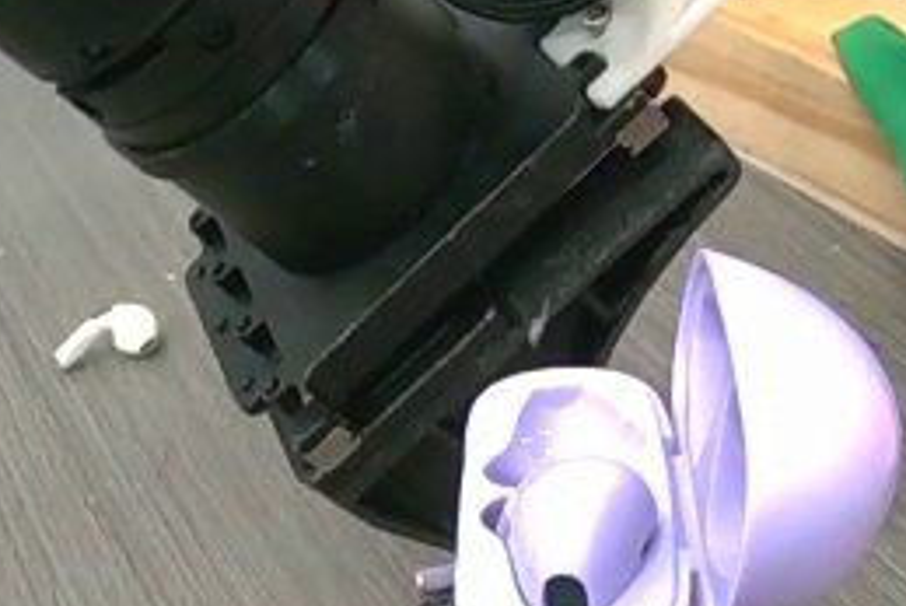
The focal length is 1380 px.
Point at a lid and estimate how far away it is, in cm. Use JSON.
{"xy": [781, 401], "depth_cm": 11.4}
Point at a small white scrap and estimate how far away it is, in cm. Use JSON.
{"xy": [131, 331], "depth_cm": 43.5}
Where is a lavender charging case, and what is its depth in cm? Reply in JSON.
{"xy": [627, 516], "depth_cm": 11.7}
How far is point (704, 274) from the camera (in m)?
0.130
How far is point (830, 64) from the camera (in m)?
0.453
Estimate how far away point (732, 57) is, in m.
0.486
